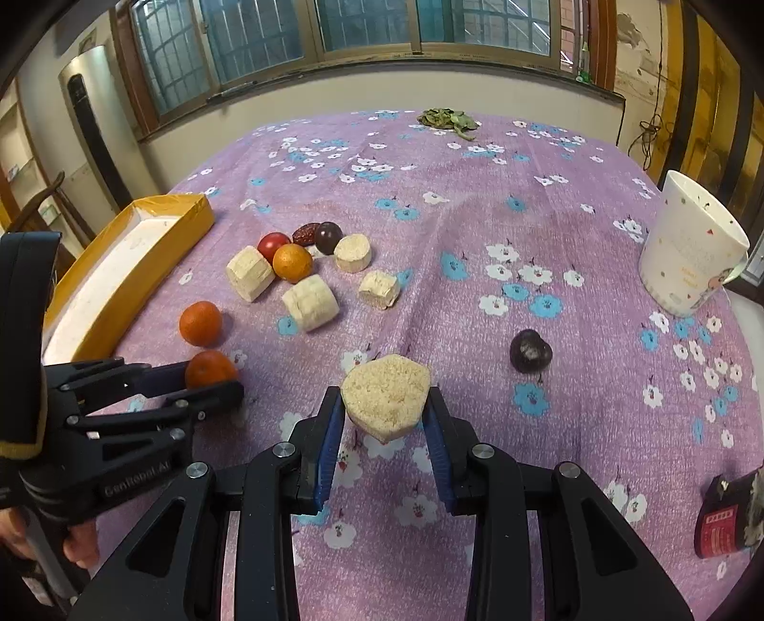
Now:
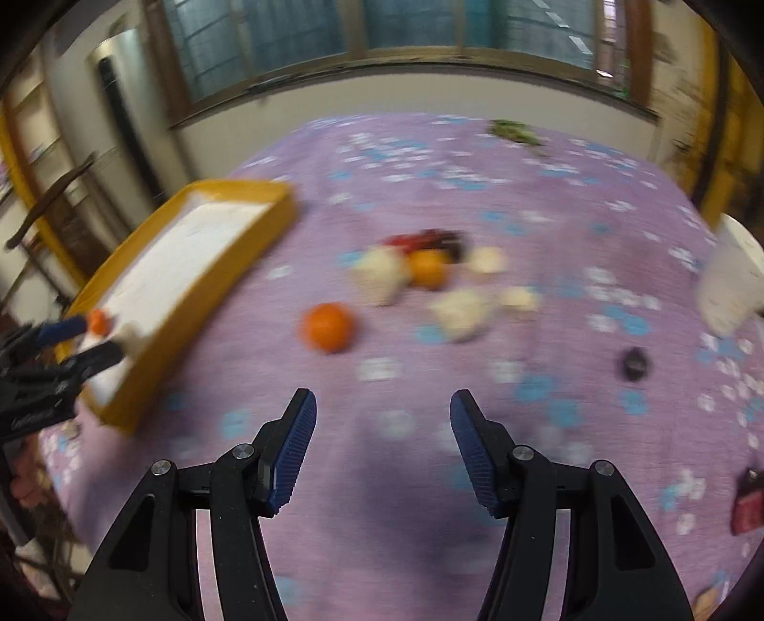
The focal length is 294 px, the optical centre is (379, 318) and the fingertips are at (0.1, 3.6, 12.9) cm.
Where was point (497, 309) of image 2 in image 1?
[358, 297]
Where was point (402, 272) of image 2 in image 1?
[265, 268]
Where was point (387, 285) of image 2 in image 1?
[251, 282]
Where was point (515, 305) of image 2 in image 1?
[365, 290]
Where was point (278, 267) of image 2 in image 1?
[185, 273]
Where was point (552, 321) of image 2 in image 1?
[411, 305]
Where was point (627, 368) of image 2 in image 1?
[519, 357]
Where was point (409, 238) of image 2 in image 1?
[279, 234]
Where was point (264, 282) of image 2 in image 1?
[173, 287]
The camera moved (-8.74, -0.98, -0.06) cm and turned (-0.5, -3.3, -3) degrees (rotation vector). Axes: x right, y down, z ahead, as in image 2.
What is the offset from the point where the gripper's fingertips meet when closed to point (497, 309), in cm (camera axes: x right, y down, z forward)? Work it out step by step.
Match in image 1: (358, 297)
Lens distortion: small
Without the rotation = (358, 297) rotated by (0.5, 3.3, 3) degrees = (376, 294)
Shift in x = 376 - 497 = -121 px
Pixels from centre = 376 - 379 = -3 px
Depth = (focal length · move right - pixels from centre · move ahead) / shift = (294 · (-8.74) - (-3) · (-0.06)) / (-121) = (-2569.56 - 0.18) / (-121) = -2569.74 / (-121) = 21.2 cm
Right of the camera ≈ 9.0 cm
Down from the camera ≈ -0.7 cm
Offset = (right, down, depth) - fingertips = (9.0, -0.7, 21.2) - (0.1, 3.6, 12.9) = (8.9, -4.3, 8.3) cm
Is that point where the fingertips would close? no
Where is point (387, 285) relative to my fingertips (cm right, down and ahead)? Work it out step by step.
Match in image 1: (251, 282)
Lens distortion: too large to triangulate
Estimated depth ≈ 20.4 cm
Right of the camera = (x - centre x) · depth / focal length = (387 - 379) · 20.4 / 294 = 0.6 cm
Down from the camera = (y - centre y) · depth / focal length = (285 - 318) · 20.4 / 294 = -2.3 cm
Offset = (right, down, depth) - fingertips = (0.6, -2.3, 20.4) - (0.1, 3.6, 12.9) = (0.5, -5.9, 7.5) cm
Is that point where the fingertips would close? no
